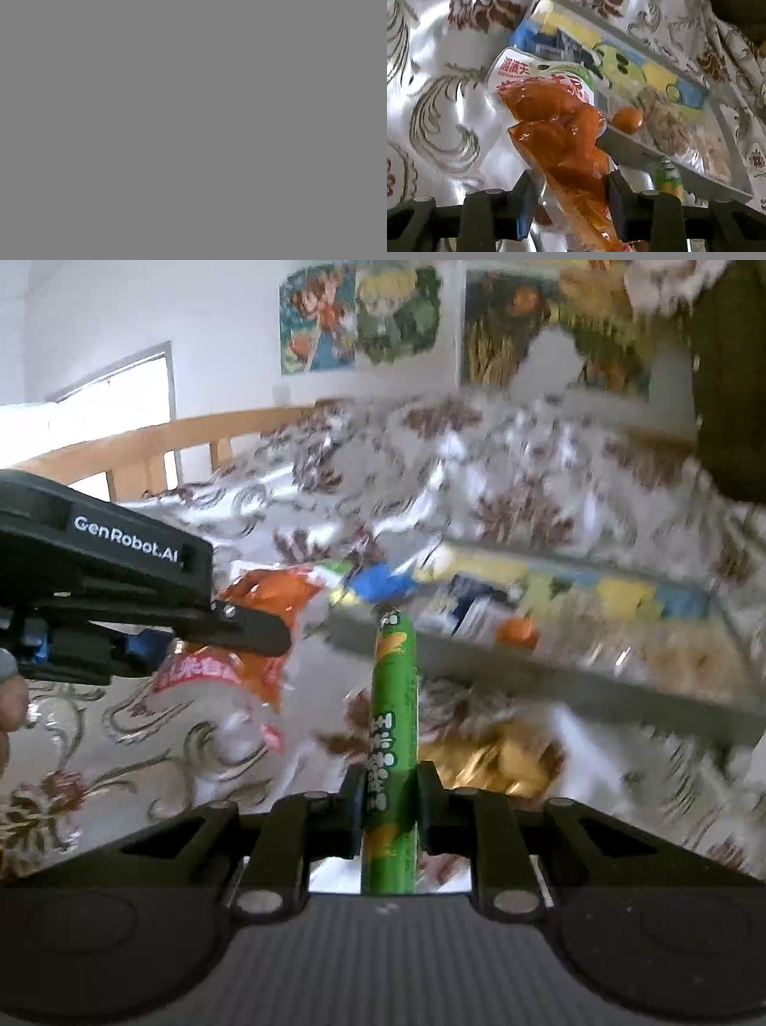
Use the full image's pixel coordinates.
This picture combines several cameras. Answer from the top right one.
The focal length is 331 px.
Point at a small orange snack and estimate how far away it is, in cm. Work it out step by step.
Pixel: (628, 120)
Endpoints: (615, 113), (641, 125)
Size in pixels = √((641 - 615)² + (125 - 113)²) = 29 px
Actual size ≈ 3.1 cm
Depth = focal length · actual size / size in pixels = 331 · 3.1 / 29 = 35.4 cm
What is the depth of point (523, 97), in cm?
16.7
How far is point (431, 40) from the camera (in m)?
0.273
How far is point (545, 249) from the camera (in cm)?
21.1
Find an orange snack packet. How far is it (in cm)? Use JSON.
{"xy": [565, 140], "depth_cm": 15.4}
